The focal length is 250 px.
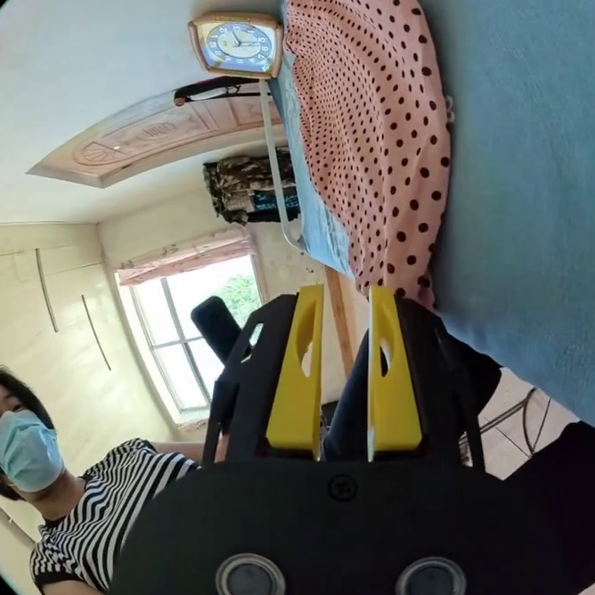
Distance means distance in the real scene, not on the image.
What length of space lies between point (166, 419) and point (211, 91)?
163.25 inches

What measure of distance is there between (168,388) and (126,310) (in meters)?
1.355

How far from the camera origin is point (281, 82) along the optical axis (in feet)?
2.440

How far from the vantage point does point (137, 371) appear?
10.379ft

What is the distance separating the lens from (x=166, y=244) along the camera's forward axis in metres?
2.922

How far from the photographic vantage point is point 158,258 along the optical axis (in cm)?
290.2

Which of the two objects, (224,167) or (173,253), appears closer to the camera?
(224,167)

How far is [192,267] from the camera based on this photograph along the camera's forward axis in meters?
2.912

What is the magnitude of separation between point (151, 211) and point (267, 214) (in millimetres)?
1574

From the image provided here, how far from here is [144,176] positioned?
6.312 feet

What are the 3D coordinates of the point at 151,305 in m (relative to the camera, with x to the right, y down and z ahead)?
(-2.097, 0.120, 3.315)

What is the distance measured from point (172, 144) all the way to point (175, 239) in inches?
56.53

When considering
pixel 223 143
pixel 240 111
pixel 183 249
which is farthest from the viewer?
pixel 183 249

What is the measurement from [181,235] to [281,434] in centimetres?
328.6

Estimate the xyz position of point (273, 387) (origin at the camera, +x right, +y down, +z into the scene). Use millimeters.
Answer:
(-8, 27, 74)

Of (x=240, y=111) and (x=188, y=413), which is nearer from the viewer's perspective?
(x=240, y=111)

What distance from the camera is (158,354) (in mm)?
3501

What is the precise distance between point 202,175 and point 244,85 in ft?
5.260

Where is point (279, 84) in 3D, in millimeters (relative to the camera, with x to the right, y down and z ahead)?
(-111, -859, 806)

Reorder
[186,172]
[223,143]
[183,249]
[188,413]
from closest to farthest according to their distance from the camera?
1. [223,143]
2. [186,172]
3. [183,249]
4. [188,413]

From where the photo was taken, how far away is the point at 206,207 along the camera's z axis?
282.3cm

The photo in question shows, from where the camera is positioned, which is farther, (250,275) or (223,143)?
(250,275)

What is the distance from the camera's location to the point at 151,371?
338.6 centimetres
